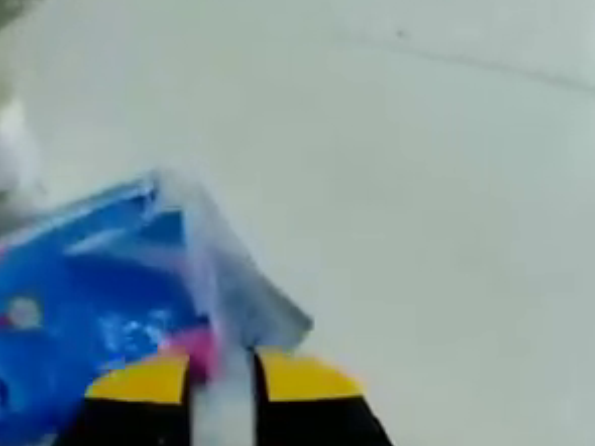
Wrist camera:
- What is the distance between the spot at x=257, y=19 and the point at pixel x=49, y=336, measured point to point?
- 337 millimetres
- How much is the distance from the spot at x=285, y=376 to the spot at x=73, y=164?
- 223 millimetres
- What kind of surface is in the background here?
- It is a plain, pale, whitish surface with a faint dark line near the upper right.
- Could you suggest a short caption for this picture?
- A robot gripper closes in on a shiny blue packet over a pale surface.
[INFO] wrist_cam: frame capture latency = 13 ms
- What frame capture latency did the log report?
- The log reported a frame capture latency of 13 ms.
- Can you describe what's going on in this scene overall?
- Two black and yellow gripper fingers reach in from the bottom of a blurry view, next to a shiny blue package with a clear, greyish edge and a touch of pink. Most of the rest is an empty pale surface, with something whitish and blurred at the left edge.
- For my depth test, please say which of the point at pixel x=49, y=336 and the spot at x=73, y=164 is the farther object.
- the spot at x=73, y=164
